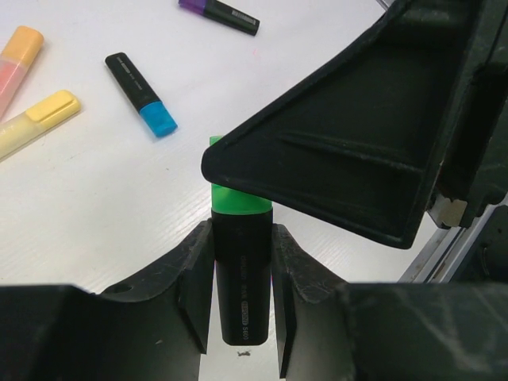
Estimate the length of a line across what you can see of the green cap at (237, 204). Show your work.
Actual size ≈ 2.5 cm
Endpoints: (211, 197), (265, 212)
Size in pixels = √((265 - 211)² + (212 - 197)²) = 56 px
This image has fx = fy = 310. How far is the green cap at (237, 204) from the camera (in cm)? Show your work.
Depth = focal length · actual size / size in pixels = 310 · 2.5 / 56 = 13.8 cm
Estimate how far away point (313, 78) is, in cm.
10.1
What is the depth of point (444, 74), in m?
0.087
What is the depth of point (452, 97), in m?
0.082
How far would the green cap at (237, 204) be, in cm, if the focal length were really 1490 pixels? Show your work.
Depth = focal length · actual size / size in pixels = 1490 · 2.5 / 56 = 66.5 cm
